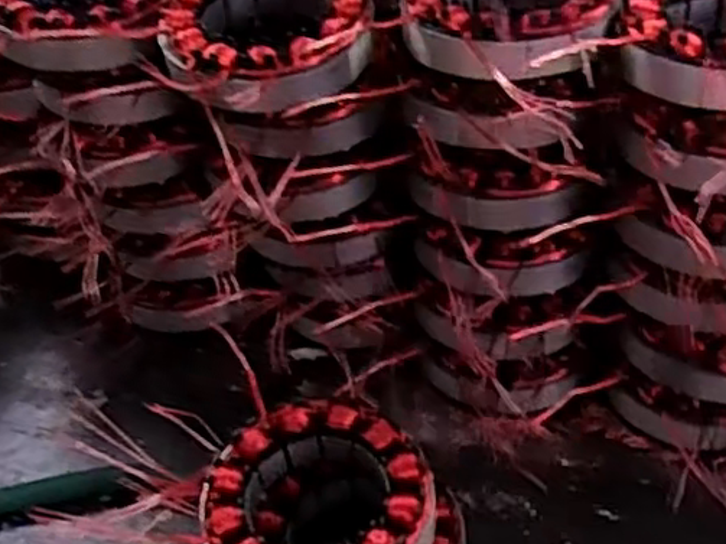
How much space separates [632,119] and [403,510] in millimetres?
175

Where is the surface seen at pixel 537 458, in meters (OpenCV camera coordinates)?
(0.080, 0.086, 0.423)

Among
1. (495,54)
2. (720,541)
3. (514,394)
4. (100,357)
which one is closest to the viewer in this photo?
(495,54)

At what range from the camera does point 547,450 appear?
42.5 centimetres

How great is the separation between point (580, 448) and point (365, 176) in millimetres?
160

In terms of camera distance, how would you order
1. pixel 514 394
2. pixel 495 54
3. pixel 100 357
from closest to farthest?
pixel 495 54, pixel 514 394, pixel 100 357

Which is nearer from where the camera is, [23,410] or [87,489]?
[87,489]

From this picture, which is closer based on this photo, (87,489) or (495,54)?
(495,54)

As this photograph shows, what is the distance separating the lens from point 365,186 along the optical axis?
42.4 centimetres

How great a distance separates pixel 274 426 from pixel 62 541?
11.8 cm

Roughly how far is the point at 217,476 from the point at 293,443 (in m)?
0.033

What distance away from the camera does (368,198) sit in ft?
1.398

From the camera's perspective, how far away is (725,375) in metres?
0.379

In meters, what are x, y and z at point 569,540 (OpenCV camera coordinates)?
(0.088, 0.115, 0.392)

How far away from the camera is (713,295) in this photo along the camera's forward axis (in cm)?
36.4

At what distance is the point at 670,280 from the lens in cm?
37.3

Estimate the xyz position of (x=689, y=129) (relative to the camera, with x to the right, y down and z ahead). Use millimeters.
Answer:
(123, -54, 346)

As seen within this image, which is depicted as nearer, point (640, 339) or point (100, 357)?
point (640, 339)

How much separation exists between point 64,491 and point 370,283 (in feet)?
0.563

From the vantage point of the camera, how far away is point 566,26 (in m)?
0.351

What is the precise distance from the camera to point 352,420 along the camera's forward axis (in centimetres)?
37.6

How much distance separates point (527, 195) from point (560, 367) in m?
0.092

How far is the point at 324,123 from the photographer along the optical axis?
1.296 ft
